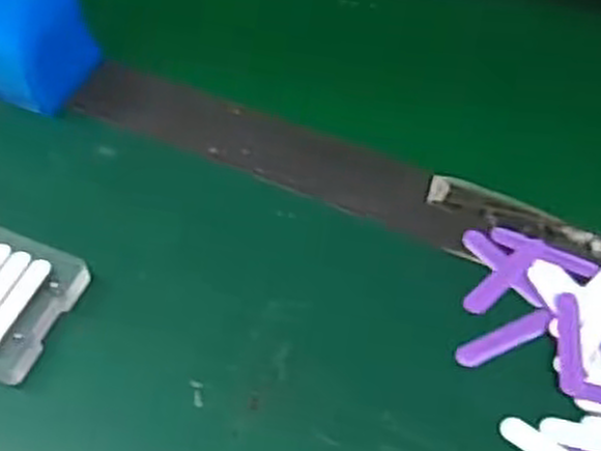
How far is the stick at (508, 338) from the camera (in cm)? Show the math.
Opposite edges: (456, 362), (551, 316)
True size: about 4.8 cm
Apparent size = sqrt((551 - 456)^2 + (362 - 316)^2) = 106 px
Focal length: about 830 px
Distance = focal length * true size / apparent size = 830 * 4.8 / 106 = 37.6 cm
